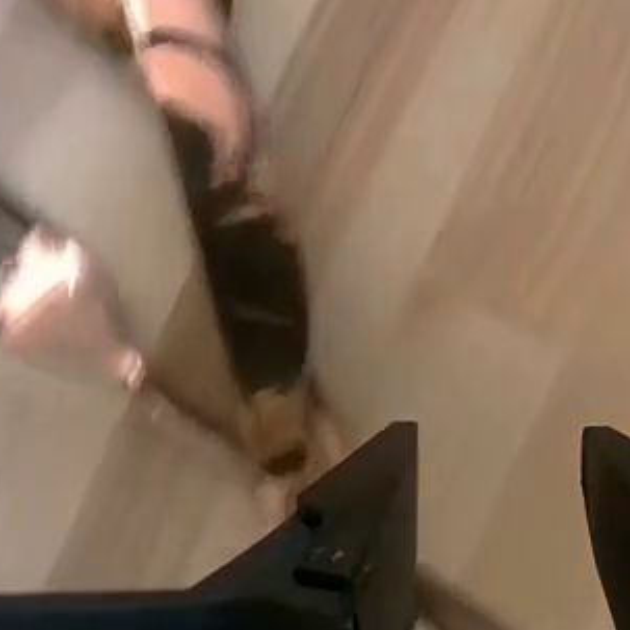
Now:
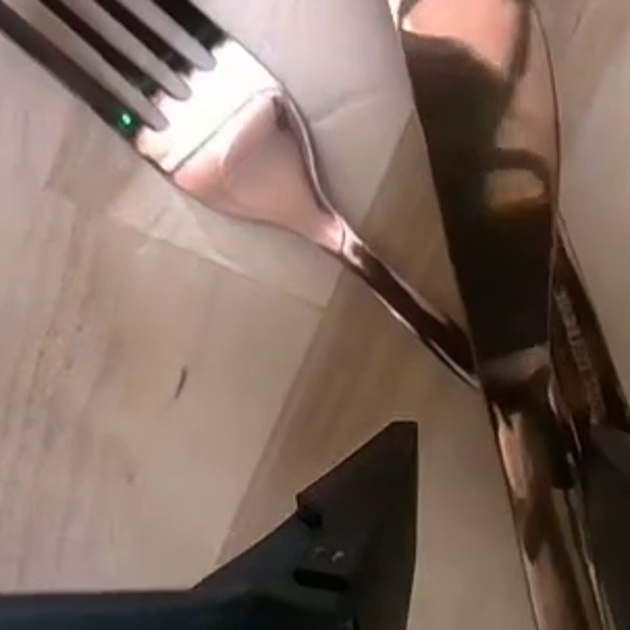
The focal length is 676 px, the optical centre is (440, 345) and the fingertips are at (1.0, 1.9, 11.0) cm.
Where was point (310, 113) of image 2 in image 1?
[113, 277]
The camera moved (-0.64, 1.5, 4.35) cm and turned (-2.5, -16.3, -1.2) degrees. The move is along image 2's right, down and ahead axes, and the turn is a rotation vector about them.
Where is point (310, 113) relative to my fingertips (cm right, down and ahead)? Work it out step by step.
In image 1: (113, 277)
Lens distortion: small
With the camera's turn undone = (113, 277) rotated by (2.5, 16.3, 1.2) degrees = (327, 250)
Disparity in y = 250 − 113 = 137 px
Pixels from centre = 250 − 345 = -95 px
Depth = (focal length × move down − pixels from centre × move ahead) / disparity = (676 × 1.5 − (-95) × 4.35) / 137 = (1014 − (-413.25)) / 137 = 1427.25 / 137 = 10.4 cm
Right of the camera = (x − centre x) × depth / focal length = (310 − 440) × 10.4 / 676 = -2.0 cm
Down from the camera = (y − centre y) × depth / focal length = (113 − 345) × 10.4 / 676 = -3.6 cm
From the fingertips = (right, down, depth) − fingertips = (-2.0, -3.6, 10.4) − (1.0, 1.9, 11.0) = (-3.0, -5.5, -0.6) cm
Would the fingertips close on that exact spot? no
